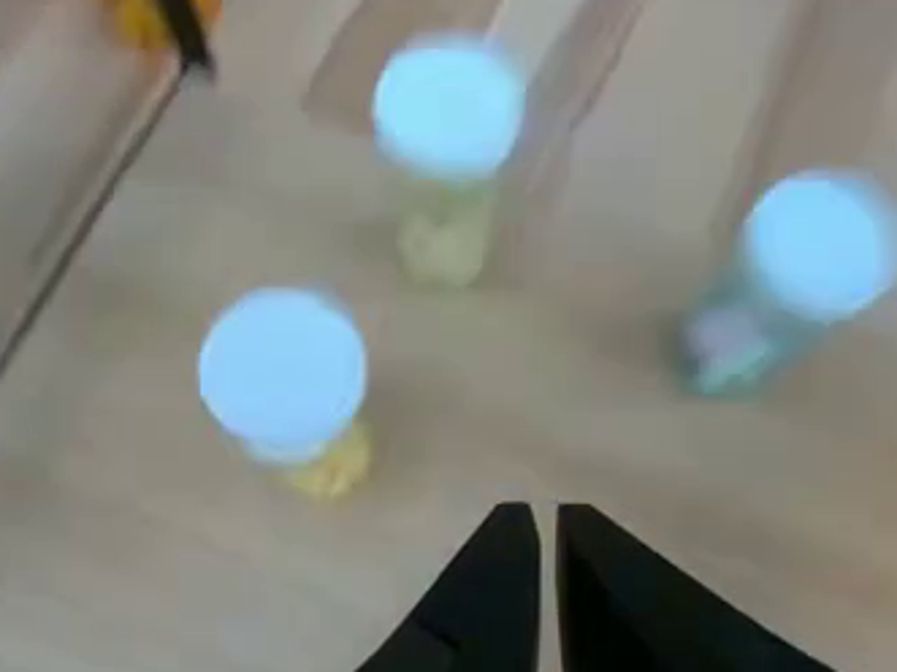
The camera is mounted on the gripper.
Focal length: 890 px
Width across the white cap at pixel [280, 353], please. (Unit: cm) Tell me briefly.
Answer: 2.8 cm wide.
What's the distance to the white cap at pixel [280, 353] from the camera position? (Unit: cm) Tell me briefly.
Answer: About 14.2 cm.
